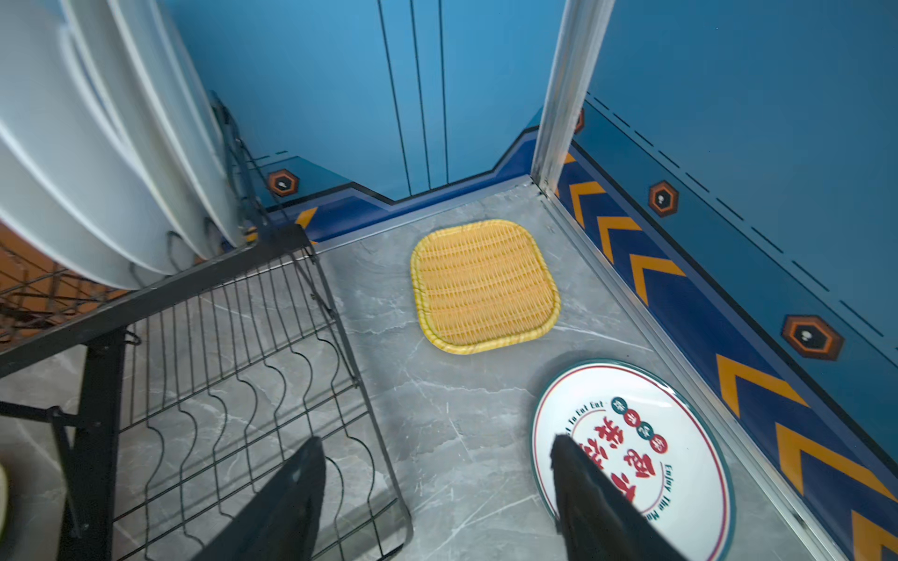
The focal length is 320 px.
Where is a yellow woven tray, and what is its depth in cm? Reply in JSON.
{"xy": [485, 286], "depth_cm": 47.7}
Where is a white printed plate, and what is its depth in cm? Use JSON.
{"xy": [647, 452], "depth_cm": 35.4}
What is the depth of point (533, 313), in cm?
43.7
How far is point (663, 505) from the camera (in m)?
0.328
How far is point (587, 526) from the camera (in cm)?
7.8
